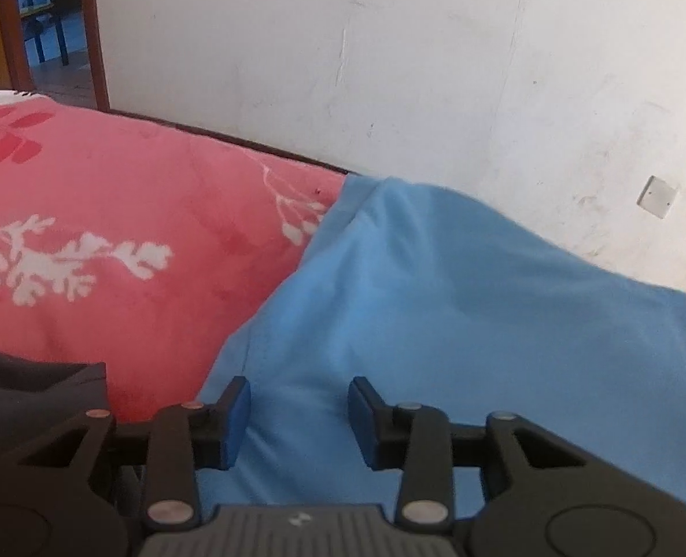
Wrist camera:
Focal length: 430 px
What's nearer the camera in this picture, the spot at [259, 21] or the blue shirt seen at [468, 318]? the blue shirt seen at [468, 318]
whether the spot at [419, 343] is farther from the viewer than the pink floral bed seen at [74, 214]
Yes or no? no
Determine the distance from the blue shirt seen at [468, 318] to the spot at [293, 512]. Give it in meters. 0.155 meters
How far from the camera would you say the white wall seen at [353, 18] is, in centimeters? 86.5 centimeters
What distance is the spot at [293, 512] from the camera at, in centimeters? 6.0 centimeters
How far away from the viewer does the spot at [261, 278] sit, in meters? 0.226 meters
